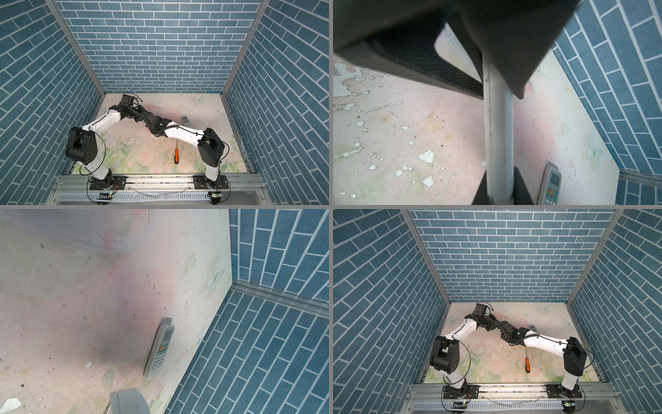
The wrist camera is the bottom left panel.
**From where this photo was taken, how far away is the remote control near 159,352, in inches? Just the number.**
15.0

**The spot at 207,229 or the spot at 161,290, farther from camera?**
spot at 207,229

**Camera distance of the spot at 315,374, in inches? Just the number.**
24.1

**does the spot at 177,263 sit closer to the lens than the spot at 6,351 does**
Nope.

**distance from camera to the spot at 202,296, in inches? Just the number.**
20.6

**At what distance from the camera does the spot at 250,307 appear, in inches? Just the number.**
30.2

